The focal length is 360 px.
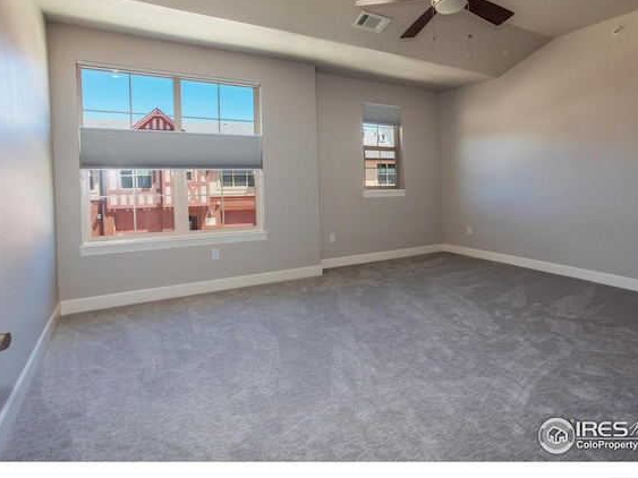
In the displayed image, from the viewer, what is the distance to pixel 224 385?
2.17 meters

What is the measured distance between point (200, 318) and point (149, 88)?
254cm

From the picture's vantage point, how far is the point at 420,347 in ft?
8.68

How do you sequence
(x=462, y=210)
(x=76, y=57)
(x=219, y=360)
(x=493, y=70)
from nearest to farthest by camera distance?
1. (x=219, y=360)
2. (x=76, y=57)
3. (x=493, y=70)
4. (x=462, y=210)

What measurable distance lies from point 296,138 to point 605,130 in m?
3.61

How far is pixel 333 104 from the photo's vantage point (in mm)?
5167

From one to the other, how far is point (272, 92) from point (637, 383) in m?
4.24

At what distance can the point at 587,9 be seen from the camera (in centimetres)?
372

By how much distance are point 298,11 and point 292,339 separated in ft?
9.74

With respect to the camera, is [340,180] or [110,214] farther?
[340,180]

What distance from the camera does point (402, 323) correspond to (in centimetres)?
311

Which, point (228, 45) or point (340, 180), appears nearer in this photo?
point (228, 45)

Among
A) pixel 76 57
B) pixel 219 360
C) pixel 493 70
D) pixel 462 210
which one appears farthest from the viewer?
pixel 462 210

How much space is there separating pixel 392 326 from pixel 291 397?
4.20 ft

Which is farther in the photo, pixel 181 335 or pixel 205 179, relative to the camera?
pixel 205 179

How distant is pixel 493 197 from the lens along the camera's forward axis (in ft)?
17.9

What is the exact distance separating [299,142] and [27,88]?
2.80 metres

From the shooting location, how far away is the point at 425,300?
371cm

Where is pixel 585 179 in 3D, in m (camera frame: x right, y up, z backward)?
(3.22, 0.72, -4.32)

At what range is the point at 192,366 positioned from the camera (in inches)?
95.1

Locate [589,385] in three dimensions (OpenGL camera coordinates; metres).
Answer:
(1.57, -0.85, -2.09)

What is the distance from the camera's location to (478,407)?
191cm

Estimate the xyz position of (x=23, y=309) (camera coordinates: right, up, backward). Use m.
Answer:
(-1.85, -0.44, -2.21)
